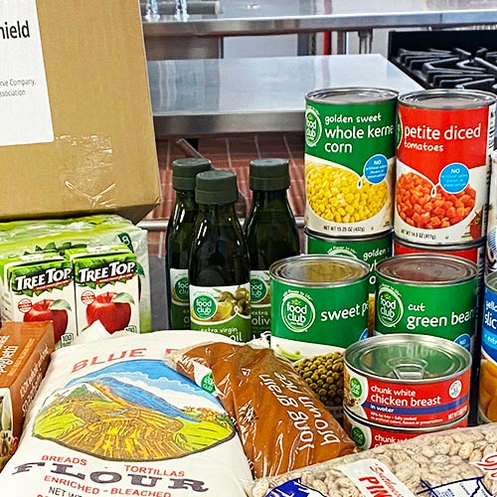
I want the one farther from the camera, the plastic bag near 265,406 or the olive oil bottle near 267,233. olive oil bottle
